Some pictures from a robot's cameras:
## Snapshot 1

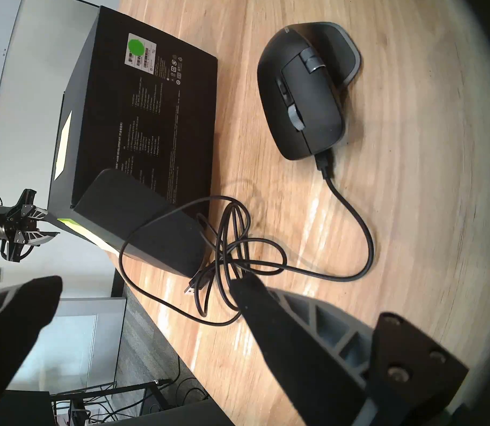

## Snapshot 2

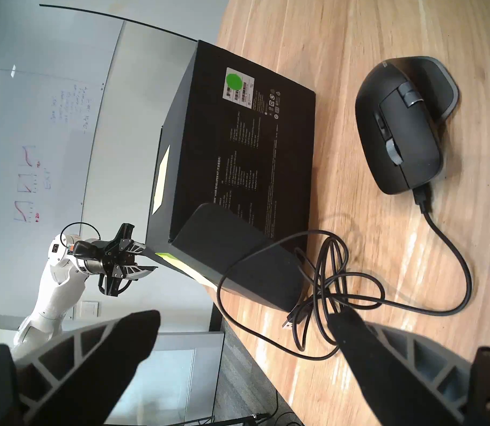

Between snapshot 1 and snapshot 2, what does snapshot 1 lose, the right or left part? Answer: Left.
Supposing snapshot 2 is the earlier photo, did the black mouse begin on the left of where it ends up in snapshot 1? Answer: No.
